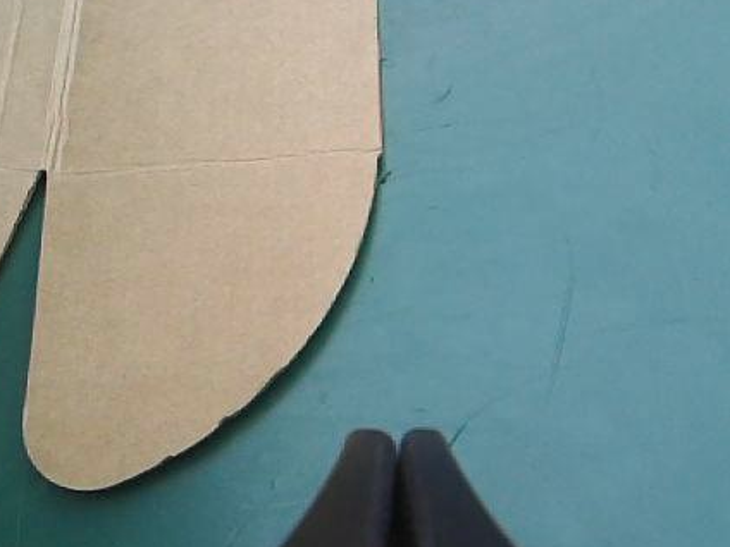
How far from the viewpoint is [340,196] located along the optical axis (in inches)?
9.58

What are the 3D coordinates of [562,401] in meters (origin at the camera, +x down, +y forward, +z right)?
(0.033, 0.217, 0.050)

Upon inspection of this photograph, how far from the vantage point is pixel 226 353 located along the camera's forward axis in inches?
9.02

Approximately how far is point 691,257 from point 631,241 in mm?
16

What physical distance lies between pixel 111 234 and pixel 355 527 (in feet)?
0.576

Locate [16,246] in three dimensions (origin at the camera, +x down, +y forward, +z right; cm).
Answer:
(-0.8, 24.9, -10.0)

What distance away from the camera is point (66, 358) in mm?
234

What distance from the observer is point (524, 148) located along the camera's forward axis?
9.69 inches

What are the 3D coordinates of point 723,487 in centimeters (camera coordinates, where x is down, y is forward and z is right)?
(5.2, 20.5, 8.7)

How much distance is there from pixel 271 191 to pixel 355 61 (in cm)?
5.1

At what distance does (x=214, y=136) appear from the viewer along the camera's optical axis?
0.255 m

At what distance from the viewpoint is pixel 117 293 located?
0.239m

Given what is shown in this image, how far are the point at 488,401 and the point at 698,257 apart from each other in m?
0.070

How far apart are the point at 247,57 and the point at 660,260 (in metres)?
0.138

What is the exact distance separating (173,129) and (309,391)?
92 mm

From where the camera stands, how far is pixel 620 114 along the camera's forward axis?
24.7 centimetres

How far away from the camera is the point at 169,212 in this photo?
247 mm

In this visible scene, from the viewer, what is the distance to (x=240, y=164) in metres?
0.251
